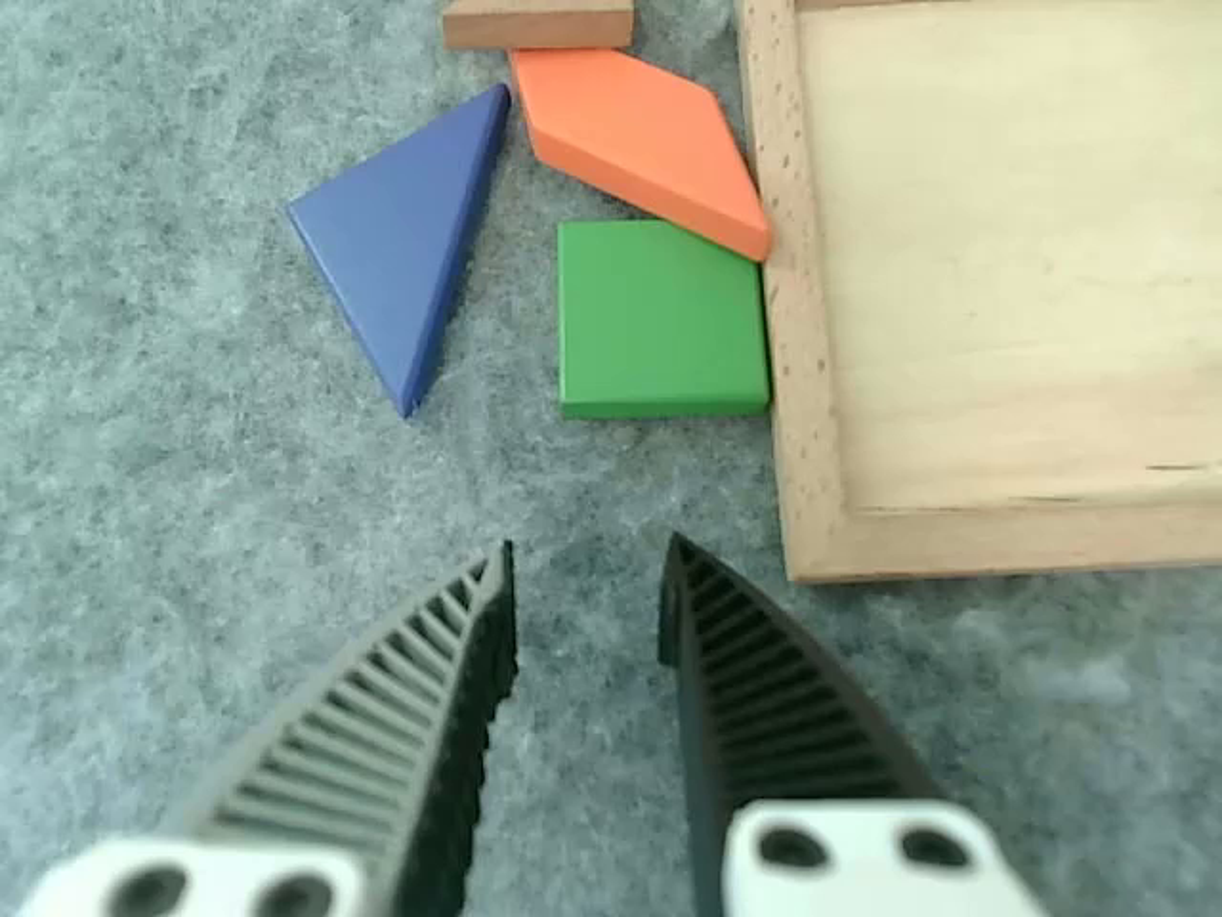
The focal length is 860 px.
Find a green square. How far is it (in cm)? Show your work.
Position in the image: (659, 318)
Endpoints: (558, 321), (762, 315)
Size in pixels = √((762 − 558)² + (321 − 315)²) = 204 px
Actual size ≈ 3.4 cm
Distance from the camera = focal length × actual size ÷ size in pixels = 860 × 3.4 ÷ 204 = 14.3 cm
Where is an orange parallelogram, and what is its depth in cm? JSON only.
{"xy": [638, 140], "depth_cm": 14.9}
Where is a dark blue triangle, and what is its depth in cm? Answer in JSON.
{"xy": [403, 241], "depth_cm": 15.1}
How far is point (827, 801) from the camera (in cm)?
8.2
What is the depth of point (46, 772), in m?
0.141
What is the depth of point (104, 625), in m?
0.146
